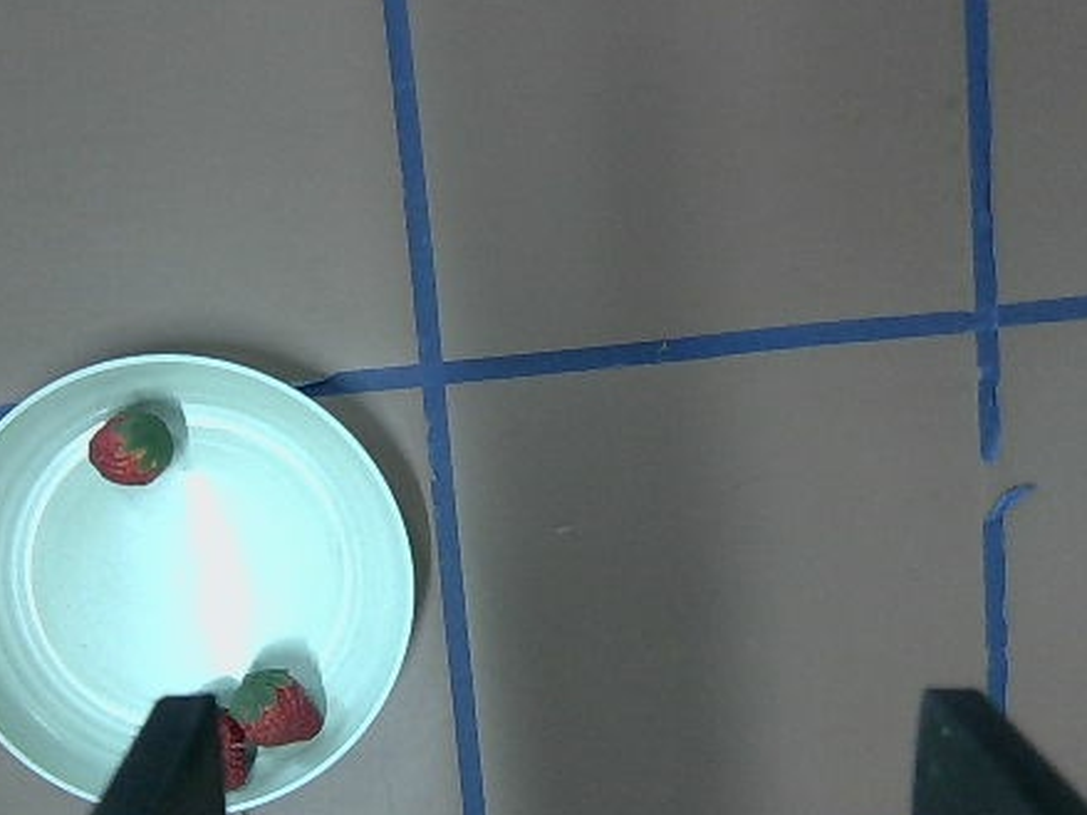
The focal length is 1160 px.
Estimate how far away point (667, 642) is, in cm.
51.2
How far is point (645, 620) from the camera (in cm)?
51.0
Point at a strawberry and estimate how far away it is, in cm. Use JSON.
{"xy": [273, 707], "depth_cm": 47.9}
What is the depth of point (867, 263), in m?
0.490
